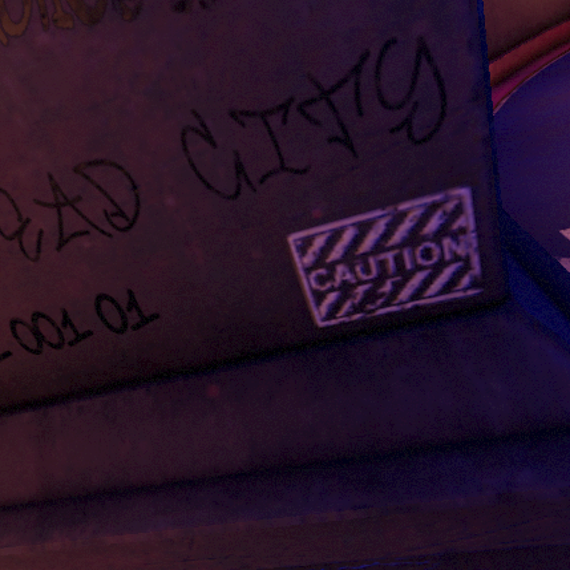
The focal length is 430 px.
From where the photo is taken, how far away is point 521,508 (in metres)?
2.03

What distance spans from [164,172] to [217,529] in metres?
1.95

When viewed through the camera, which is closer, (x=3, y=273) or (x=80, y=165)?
(x=80, y=165)

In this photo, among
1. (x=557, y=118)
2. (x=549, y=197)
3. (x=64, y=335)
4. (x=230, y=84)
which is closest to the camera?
(x=230, y=84)

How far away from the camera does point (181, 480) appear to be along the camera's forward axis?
2592 mm

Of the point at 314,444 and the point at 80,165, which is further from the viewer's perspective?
the point at 314,444

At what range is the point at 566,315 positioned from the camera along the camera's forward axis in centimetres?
273

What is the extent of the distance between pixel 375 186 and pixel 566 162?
15808 millimetres

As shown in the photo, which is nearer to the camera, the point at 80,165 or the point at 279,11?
the point at 279,11

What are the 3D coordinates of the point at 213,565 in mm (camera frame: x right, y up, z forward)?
(-435, -1682, 2517)

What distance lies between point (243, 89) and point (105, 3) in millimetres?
645

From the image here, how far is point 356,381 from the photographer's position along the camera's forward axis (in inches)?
95.4

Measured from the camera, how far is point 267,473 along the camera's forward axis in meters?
2.45

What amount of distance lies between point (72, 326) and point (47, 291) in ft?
0.86

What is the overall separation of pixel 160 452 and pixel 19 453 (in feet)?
3.71

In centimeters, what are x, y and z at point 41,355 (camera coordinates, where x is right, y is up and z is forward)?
(-160, -46, 274)

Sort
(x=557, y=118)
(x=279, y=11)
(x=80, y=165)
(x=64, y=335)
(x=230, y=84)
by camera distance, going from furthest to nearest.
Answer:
1. (x=557, y=118)
2. (x=64, y=335)
3. (x=80, y=165)
4. (x=230, y=84)
5. (x=279, y=11)

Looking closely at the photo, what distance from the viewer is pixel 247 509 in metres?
2.34

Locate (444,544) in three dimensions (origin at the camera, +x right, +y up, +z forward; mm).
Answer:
(823, -1347, 2219)

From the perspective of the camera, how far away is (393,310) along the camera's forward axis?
2.37 metres

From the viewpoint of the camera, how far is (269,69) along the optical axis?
1818 mm

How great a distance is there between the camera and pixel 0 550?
2675 mm

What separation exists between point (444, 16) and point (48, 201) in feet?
6.62
